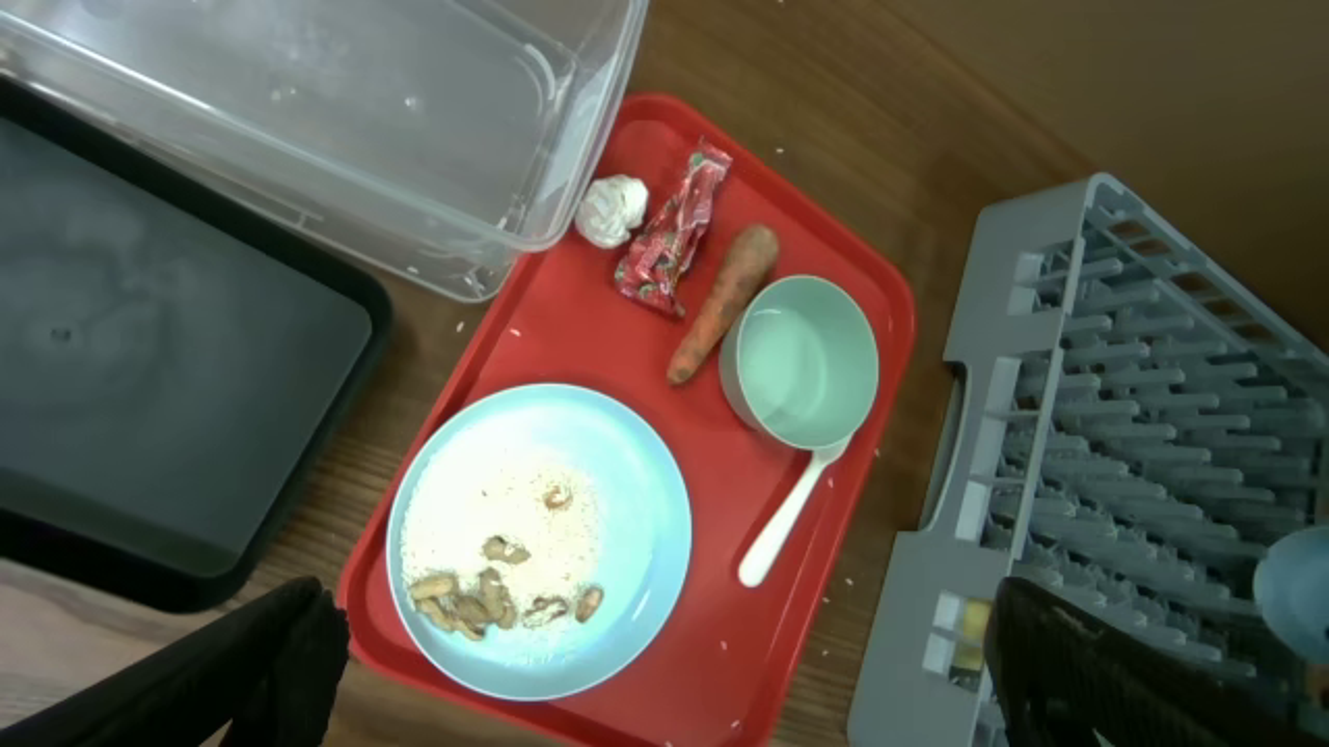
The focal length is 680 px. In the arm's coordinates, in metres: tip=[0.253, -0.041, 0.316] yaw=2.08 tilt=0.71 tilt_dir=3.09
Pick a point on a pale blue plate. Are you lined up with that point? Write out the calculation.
Pale blue plate: at (551, 416)
Spot straight below the gripper: (431, 498)
Gap right in the image ≈ 0.068 m
Gap up in the image ≈ 0.049 m
Image right, in the arm's axes = (cos(yaw), sin(yaw)) = (cos(2.08), sin(2.08)) = (-0.487, 0.873)
Image up, in the arm's axes = (-sin(yaw), cos(yaw)) = (-0.873, -0.487)
Move = gap right × image right + gap up × image up = 0.068 × (-0.487, 0.873) + 0.049 × (-0.873, -0.487) = (-0.076, 0.036) m
Goal = tip + move = (0.253, -0.041) + (-0.076, 0.036) = (0.177, -0.005) m
Distance to move = √((-0.076)² + 0.036²) = 0.084 m
Lined up (within 0.02 m)? 0.084 ≥ 0.02, so no
